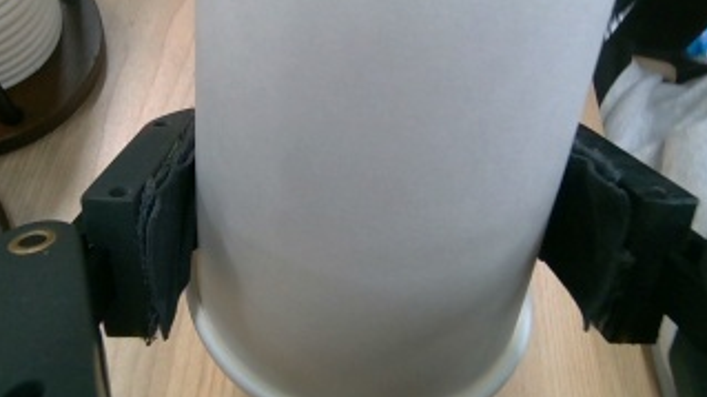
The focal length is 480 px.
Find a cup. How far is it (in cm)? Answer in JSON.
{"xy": [373, 92], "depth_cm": 5.7}
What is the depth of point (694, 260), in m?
0.07
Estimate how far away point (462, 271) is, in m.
0.07
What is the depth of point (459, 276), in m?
0.07
